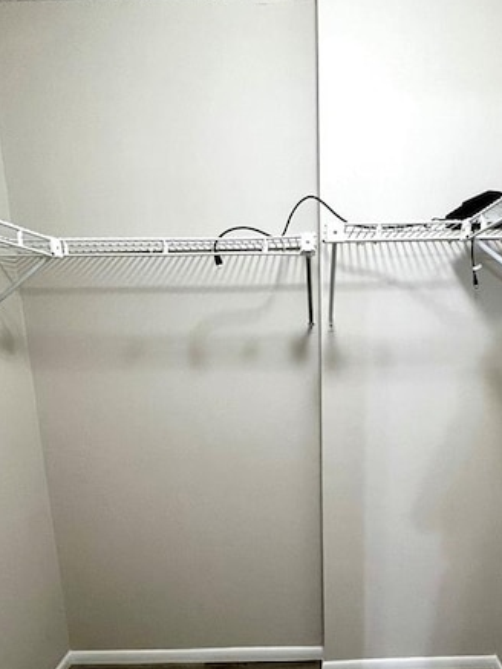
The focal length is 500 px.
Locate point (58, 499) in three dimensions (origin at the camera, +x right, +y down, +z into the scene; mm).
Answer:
(-811, 733, 2124)

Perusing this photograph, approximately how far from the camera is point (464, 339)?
1.84 m

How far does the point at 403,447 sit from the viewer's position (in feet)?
6.07

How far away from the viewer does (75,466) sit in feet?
6.95

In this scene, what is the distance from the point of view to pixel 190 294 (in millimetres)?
2060

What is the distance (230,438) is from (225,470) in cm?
14

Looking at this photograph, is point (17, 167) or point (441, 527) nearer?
point (441, 527)

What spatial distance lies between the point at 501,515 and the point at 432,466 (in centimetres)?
37

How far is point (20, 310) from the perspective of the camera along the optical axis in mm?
2122

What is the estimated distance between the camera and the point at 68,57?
213cm

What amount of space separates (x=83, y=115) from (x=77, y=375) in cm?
94

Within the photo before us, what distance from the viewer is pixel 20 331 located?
2109mm

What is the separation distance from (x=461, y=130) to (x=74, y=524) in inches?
84.6

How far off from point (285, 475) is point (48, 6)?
187cm

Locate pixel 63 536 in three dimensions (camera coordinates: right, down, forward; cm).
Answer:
(-81, 90, 212)

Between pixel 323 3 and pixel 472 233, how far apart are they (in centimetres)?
92

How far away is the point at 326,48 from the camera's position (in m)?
1.91

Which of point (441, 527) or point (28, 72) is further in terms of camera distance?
point (28, 72)

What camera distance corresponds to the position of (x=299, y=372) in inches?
78.8

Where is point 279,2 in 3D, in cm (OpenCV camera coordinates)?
(13, -110, 206)
